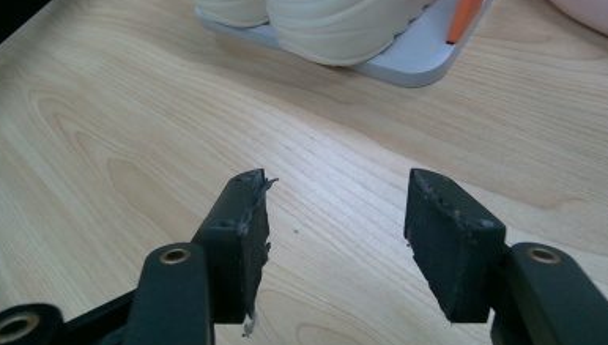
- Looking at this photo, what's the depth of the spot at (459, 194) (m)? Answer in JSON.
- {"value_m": 0.084}
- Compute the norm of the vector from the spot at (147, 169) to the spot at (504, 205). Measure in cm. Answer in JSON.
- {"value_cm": 23.5}
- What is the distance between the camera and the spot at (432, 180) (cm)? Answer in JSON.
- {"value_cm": 9.3}
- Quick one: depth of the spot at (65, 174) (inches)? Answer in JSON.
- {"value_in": 11.1}
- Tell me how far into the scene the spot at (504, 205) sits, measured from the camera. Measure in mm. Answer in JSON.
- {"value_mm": 169}
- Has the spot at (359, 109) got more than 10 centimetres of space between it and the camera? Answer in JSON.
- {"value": true}
